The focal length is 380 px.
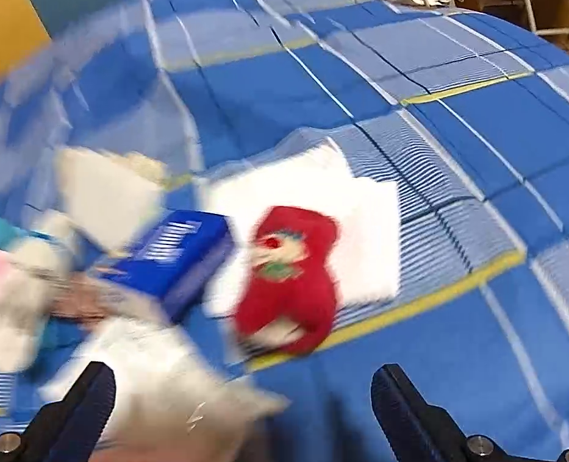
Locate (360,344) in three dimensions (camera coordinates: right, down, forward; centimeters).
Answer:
(3.8, 5.4, 17.3)

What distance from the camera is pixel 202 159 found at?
0.289 meters

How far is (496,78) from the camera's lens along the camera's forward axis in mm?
287

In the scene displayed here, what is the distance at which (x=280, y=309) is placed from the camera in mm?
146

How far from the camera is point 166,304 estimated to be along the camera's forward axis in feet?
0.577

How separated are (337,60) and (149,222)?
243 mm

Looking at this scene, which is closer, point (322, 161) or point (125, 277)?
point (125, 277)

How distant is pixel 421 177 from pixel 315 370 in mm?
138

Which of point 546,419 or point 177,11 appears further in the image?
point 177,11

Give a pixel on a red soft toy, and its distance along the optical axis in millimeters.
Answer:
[287, 275], 149 millimeters

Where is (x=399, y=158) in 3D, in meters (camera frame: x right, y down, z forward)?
(0.078, -0.049, 0.243)

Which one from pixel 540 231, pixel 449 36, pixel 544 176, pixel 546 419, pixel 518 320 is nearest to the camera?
pixel 546 419

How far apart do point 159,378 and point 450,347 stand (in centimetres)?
14.0

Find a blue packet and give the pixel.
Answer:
(178,255)

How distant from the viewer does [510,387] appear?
14.0cm

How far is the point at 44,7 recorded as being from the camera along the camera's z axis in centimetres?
61.0

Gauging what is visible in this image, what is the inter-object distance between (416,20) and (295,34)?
0.149 m

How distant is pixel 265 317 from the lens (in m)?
0.148

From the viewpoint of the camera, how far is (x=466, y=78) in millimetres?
292
